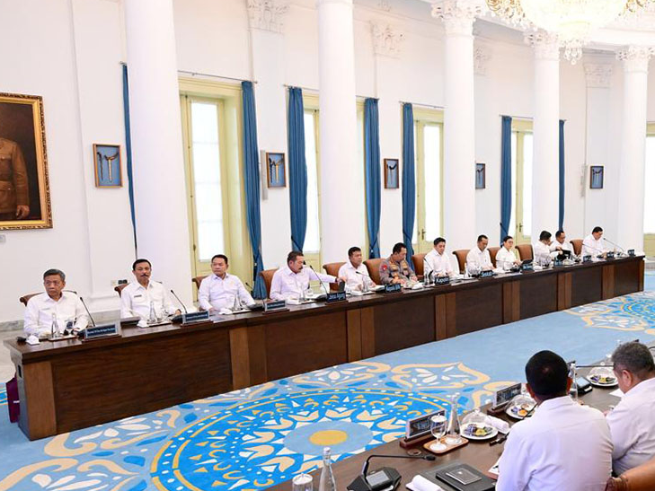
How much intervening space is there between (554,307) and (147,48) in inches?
256

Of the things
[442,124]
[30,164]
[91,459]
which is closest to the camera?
[91,459]

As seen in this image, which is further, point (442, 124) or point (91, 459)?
point (442, 124)

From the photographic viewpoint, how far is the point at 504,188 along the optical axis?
43.6ft

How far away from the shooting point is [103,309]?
926 cm

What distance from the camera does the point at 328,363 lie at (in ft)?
21.1

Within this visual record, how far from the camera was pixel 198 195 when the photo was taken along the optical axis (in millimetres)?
10346

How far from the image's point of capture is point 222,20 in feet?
33.3

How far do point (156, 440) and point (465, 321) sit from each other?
4.27m

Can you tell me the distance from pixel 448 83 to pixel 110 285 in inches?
241

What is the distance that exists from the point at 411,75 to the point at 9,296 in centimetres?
797

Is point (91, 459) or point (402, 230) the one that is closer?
point (91, 459)

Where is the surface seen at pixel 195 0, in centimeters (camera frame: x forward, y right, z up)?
(990, -197, 375)

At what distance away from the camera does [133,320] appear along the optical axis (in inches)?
224

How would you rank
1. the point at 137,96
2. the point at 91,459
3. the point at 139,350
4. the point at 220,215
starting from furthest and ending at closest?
the point at 220,215
the point at 137,96
the point at 139,350
the point at 91,459

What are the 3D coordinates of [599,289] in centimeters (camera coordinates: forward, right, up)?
(962, 460, -74)

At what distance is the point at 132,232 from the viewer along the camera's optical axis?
9.47 metres

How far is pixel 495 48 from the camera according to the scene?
13.3m

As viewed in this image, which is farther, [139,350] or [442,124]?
[442,124]

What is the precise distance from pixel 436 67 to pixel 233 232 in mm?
5515

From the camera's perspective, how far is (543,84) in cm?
1093

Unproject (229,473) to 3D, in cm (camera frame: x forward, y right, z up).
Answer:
(411, -65, -154)

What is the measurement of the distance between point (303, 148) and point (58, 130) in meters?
3.67
